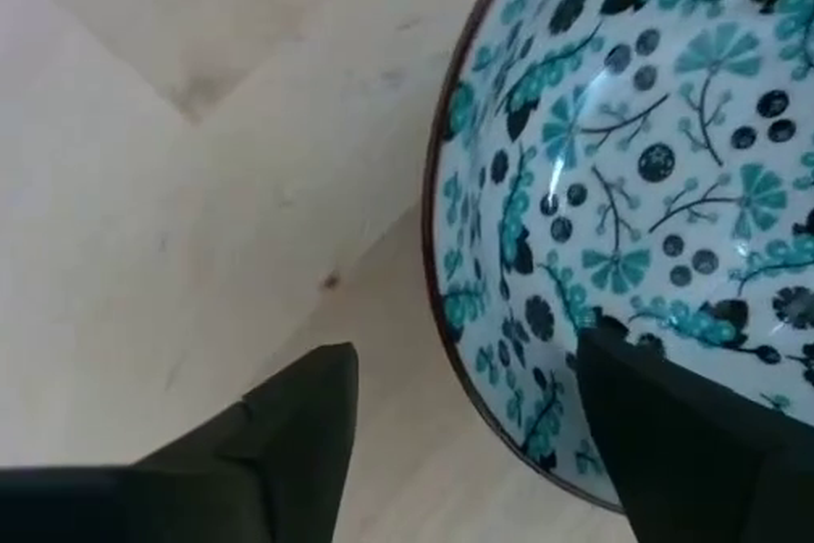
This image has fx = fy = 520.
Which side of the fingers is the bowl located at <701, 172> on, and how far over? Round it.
6 cm to the right.
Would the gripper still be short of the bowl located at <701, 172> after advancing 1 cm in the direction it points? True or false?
True.
